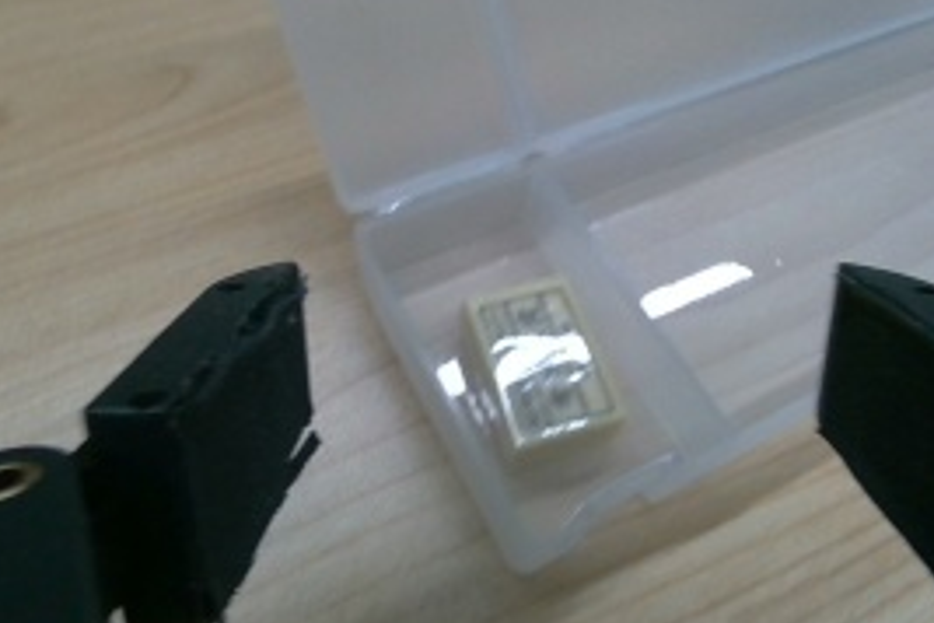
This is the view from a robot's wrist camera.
- the small labelled eraser located at column 529, row 327 major axis length: 33 millimeters
- the small labelled eraser located at column 529, row 327 distance from lens: 154 millimeters
